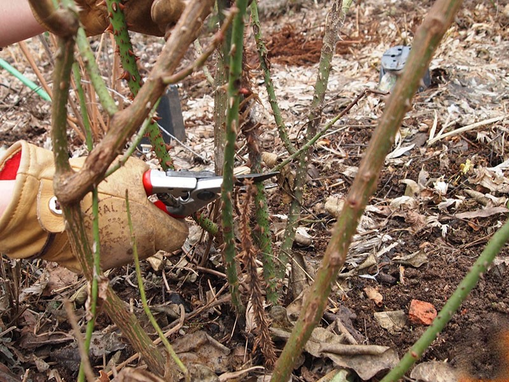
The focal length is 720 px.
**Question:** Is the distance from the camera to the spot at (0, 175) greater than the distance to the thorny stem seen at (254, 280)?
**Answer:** yes

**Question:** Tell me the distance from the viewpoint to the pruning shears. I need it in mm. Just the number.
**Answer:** 687

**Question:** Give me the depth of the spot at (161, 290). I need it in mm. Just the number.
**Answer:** 858

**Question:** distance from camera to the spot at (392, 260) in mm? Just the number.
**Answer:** 856

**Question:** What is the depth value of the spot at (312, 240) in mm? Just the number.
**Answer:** 908

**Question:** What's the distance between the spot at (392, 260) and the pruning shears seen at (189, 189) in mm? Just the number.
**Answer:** 295

